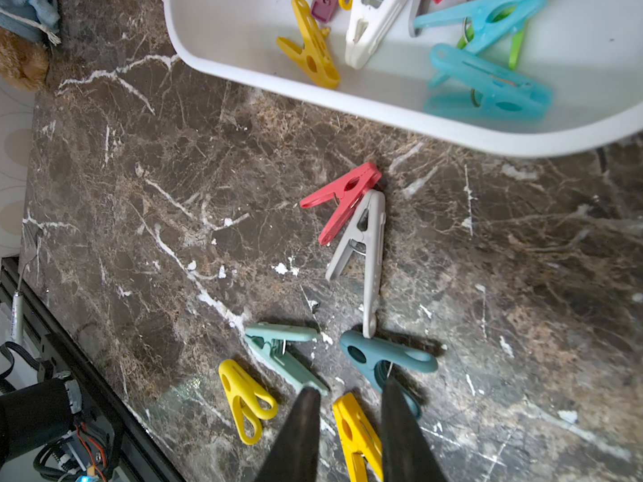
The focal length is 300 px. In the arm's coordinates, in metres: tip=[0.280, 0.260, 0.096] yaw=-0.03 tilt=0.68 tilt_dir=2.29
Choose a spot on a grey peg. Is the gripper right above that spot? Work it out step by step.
Grey peg: at (371, 251)
Where the gripper would land: (423, 329)
Offset right in the image ≈ -0.025 m
Offset up in the image ≈ 0.040 m
Image right, in the arm's axes = (cos(yaw), sin(yaw)) = (cos(-0.03), sin(-0.03)) = (1.000, -0.030)
Image up, in the arm's axes = (-sin(yaw), cos(yaw)) = (0.030, 1.000)
Move = offset right · image right + offset up · image up = -0.025 · (1.000, -0.030) + 0.040 · (0.030, 1.000) = (-0.024, 0.041) m
Target = tip + move = (0.280, 0.260) + (-0.024, 0.041) = (0.256, 0.301) m
Distance to move = √((-0.024)² + 0.041²) = 0.048 m
Lined up (within 0.02 m)? 0.048 ≥ 0.02, so no
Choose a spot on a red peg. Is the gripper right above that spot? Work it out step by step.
Red peg: at (345, 201)
Where the gripper would land: (423, 329)
Offset right in the image ≈ -0.042 m
Offset up in the image ≈ 0.068 m
Image right, in the arm's axes = (cos(yaw), sin(yaw)) = (cos(-0.03), sin(-0.03)) = (1.000, -0.030)
Image up, in the arm's axes = (-sin(yaw), cos(yaw)) = (0.030, 1.000)
Move = offset right · image right + offset up · image up = -0.042 · (1.000, -0.030) + 0.068 · (0.030, 1.000) = (-0.040, 0.069) m
Target = tip + move = (0.280, 0.260) + (-0.040, 0.069) = (0.240, 0.329) m
Distance to move = √((-0.040)² + 0.069²) = 0.080 m
Lined up (within 0.02 m)? 0.080 ≥ 0.02, so no
